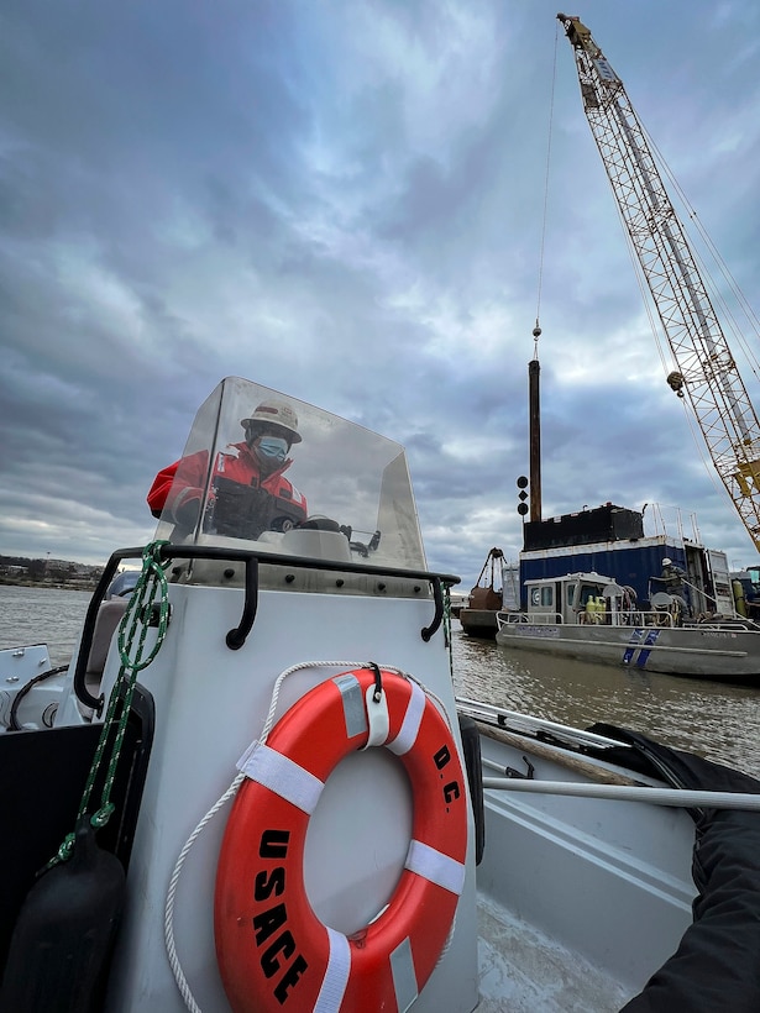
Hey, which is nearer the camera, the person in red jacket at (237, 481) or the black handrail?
the black handrail
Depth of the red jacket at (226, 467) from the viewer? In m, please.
~1.78 m
